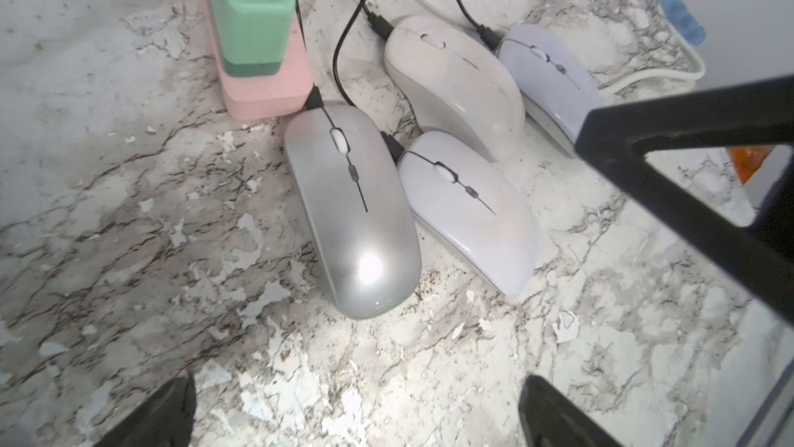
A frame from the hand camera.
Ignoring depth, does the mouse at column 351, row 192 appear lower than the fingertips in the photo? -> No.
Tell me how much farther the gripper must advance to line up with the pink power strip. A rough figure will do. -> 10 cm.
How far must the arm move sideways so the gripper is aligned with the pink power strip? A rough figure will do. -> Left by 4 cm.
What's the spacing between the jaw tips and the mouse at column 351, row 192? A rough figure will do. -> 9 cm.
